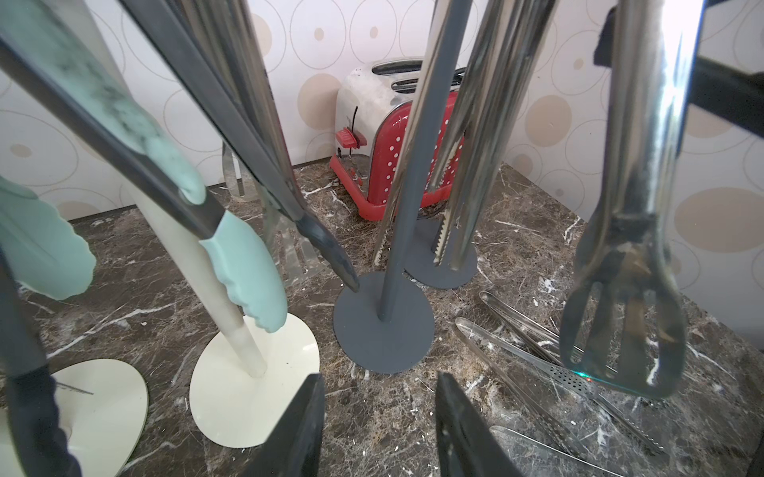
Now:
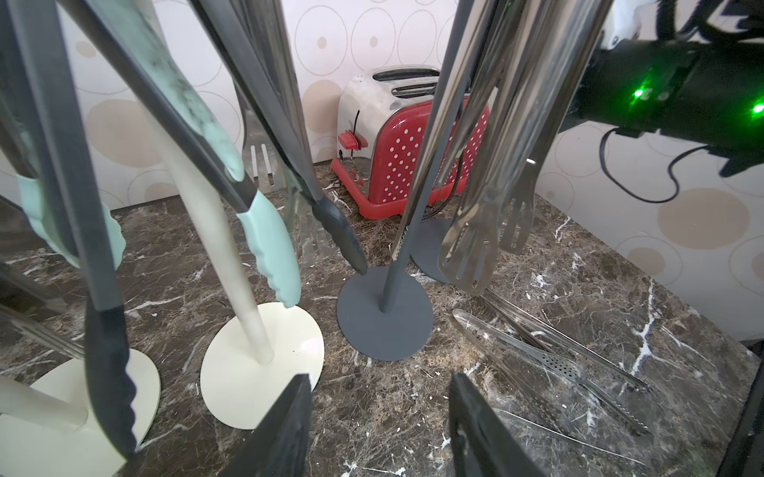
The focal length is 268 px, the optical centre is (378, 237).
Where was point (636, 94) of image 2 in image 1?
moved
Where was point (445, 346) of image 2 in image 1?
[447, 357]
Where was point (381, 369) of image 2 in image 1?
[379, 382]
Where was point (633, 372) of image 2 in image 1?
[647, 386]
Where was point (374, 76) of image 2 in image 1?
[373, 70]
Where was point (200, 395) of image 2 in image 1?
[189, 410]
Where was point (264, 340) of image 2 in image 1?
[255, 355]
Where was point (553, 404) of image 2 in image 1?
[561, 421]
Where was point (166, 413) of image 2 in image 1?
[154, 430]
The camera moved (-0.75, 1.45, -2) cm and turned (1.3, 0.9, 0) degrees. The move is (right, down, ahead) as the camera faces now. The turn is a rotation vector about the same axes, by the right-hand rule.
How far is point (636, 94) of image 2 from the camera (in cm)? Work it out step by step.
In image 1: it moved, so can't triangulate
Depth by eye ≈ 19.3 cm
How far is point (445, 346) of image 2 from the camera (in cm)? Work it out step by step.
In image 1: (447, 357)
Lens distortion: small, but non-square pixels can throw off triangulation
Depth by eye ≈ 36.4 cm
